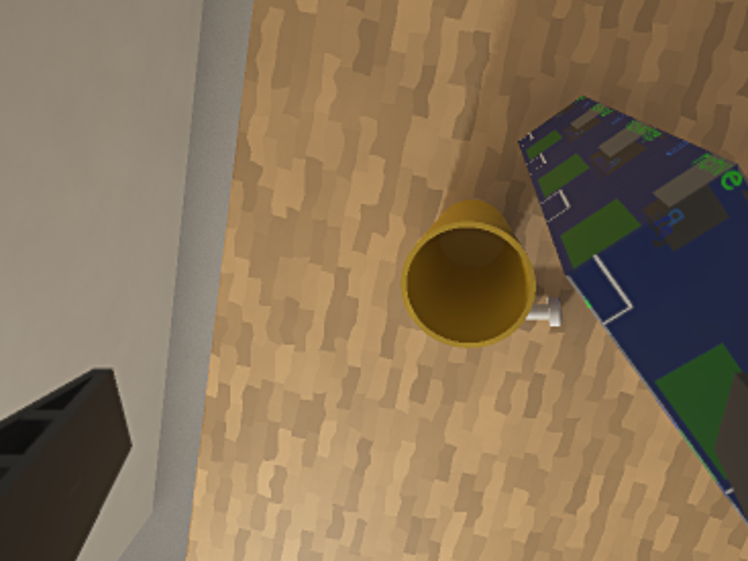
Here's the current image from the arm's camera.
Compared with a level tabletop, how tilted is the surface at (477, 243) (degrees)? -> 0 degrees
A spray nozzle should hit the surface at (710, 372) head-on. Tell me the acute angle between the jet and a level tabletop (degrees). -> 90 degrees
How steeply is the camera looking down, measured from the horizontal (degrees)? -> 68 degrees
